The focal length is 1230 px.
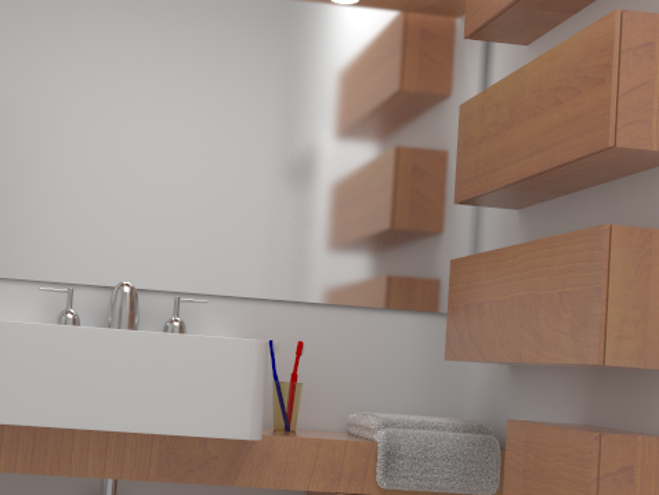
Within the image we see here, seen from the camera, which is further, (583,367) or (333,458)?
(333,458)

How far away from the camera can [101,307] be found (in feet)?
10.3

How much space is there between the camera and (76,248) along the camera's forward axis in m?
3.12

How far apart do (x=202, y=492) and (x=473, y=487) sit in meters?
0.71

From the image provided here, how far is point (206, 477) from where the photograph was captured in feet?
9.16

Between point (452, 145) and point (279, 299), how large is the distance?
24.9 inches

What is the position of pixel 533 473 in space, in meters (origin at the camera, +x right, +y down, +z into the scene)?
(0.39, 0.43, 2.38)

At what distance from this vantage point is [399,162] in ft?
10.9

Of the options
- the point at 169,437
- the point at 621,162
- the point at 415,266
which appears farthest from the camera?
the point at 415,266

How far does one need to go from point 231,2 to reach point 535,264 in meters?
1.24

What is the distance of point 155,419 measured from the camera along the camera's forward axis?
259 cm

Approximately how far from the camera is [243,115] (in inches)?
128

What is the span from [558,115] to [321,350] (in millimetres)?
1076

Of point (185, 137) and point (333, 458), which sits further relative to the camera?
point (185, 137)

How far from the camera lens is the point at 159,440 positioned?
2776 millimetres

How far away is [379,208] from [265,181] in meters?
0.31

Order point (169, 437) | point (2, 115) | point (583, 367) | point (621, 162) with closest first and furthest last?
point (621, 162) < point (583, 367) < point (169, 437) < point (2, 115)

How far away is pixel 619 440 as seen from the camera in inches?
84.6

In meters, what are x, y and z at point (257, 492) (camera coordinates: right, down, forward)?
(-0.19, 0.64, 3.17)

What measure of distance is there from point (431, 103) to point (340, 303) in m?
0.60

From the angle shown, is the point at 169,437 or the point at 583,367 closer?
the point at 583,367

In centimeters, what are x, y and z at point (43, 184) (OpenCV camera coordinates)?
(-74, -16, 311)

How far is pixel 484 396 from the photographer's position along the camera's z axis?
3176 mm
